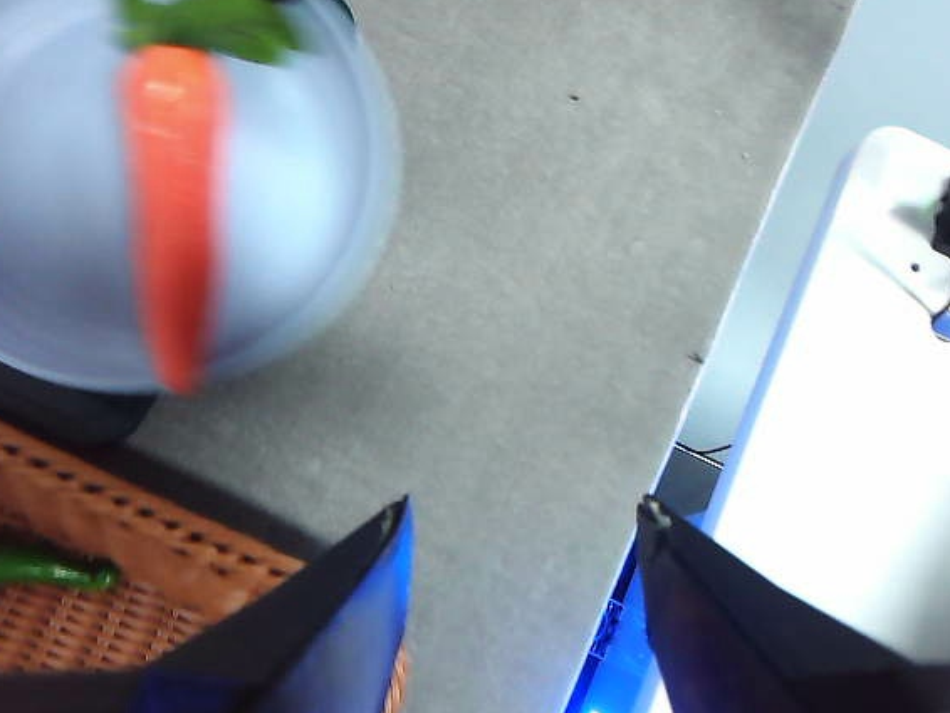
Question: If you cut the photo vertically between the carrot @ (175, 94) and the slim green vegetable @ (0, 564), would the slim green vegetable @ (0, 564) be on the right-hand piece?
Answer: No

Question: If a tool must reach the carrot @ (175, 94) from the side not facing the slim green vegetable @ (0, 564), is that left or right, from the camera's view?
Answer: Right

Question: Starting from the centre of the picture, which direction leads away from the wicker basket @ (190, 569), left or right?
Answer: Right

